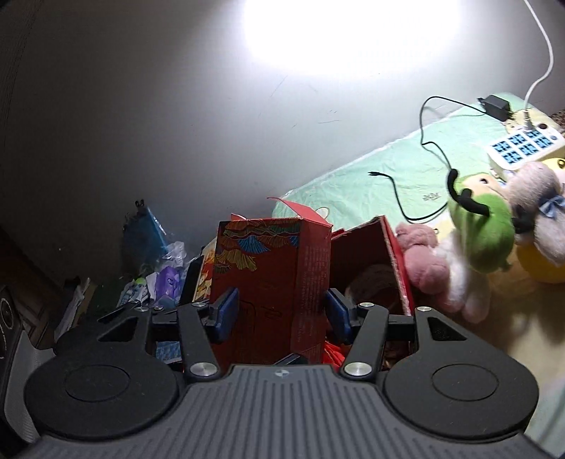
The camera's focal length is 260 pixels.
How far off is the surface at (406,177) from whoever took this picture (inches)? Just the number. 19.6
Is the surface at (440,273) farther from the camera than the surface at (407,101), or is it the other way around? surface at (407,101)
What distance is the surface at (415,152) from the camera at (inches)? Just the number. 20.9
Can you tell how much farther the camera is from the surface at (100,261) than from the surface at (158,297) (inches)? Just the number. 18.2
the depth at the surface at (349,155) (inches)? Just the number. 26.4
